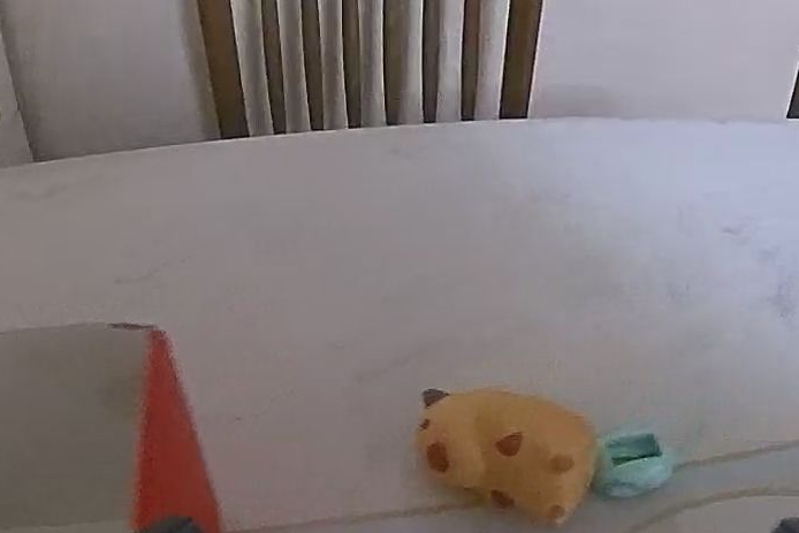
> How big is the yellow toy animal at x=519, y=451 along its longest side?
around 73 millimeters
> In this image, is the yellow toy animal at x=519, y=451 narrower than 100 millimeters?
yep
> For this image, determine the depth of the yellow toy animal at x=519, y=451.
around 332 millimeters
